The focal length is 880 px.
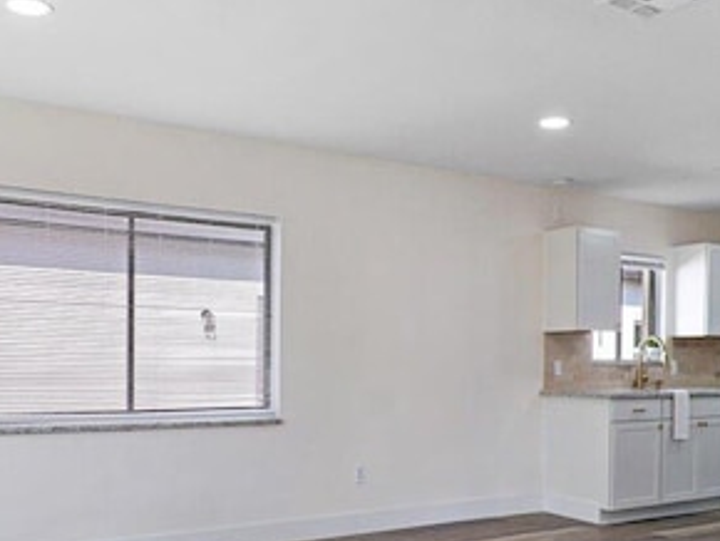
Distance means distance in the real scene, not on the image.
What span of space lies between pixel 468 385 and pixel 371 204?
1.49 metres

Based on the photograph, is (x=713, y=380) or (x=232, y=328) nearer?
(x=232, y=328)

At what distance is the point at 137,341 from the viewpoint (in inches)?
195

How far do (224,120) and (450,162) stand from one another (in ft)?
5.77

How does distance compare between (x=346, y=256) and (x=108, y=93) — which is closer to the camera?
(x=108, y=93)

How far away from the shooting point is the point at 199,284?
17.2 feet

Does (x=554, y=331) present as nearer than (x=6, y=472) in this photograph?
No

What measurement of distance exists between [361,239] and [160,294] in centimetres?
145

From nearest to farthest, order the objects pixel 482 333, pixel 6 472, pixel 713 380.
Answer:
pixel 6 472, pixel 482 333, pixel 713 380

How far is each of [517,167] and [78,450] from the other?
11.5 feet

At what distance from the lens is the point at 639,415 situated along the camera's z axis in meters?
6.39

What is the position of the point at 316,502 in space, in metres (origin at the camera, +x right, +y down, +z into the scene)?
(-0.28, 1.48, 5.51)

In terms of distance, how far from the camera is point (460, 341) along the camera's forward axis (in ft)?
20.7

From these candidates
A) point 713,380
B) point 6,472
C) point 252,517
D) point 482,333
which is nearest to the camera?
point 6,472

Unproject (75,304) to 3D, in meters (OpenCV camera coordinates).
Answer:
(-1.56, 0.19, 4.75)

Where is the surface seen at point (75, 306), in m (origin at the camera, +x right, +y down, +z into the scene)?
(-1.56, 0.20, 4.75)

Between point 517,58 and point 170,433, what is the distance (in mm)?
2735

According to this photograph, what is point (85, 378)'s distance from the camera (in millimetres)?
4752

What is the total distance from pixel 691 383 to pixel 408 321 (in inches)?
127

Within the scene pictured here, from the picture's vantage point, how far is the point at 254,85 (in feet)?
14.4

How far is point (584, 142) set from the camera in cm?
557

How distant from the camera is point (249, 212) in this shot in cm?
538

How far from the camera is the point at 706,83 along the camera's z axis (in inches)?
174
